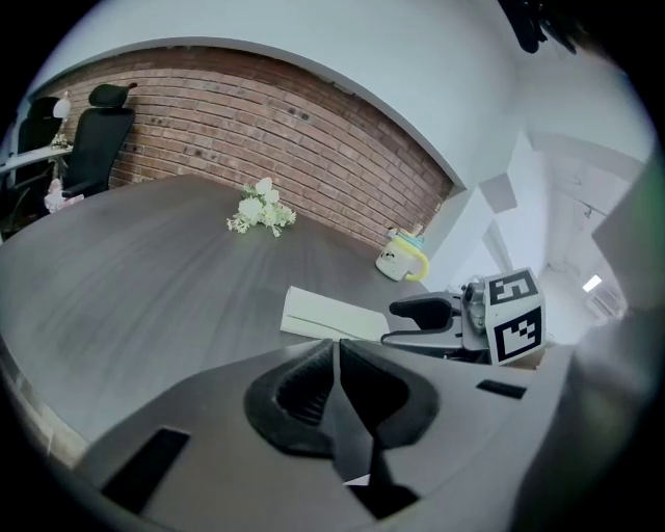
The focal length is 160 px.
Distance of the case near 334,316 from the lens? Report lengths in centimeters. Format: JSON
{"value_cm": 20.1}
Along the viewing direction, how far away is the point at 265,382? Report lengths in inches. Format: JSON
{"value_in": 1.9}
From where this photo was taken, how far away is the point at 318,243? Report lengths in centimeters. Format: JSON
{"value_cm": 48.5}
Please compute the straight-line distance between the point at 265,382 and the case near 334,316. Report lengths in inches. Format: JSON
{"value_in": 6.2}
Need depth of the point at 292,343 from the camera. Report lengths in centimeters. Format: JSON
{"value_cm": 16.8}
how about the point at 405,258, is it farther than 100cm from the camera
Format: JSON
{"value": false}
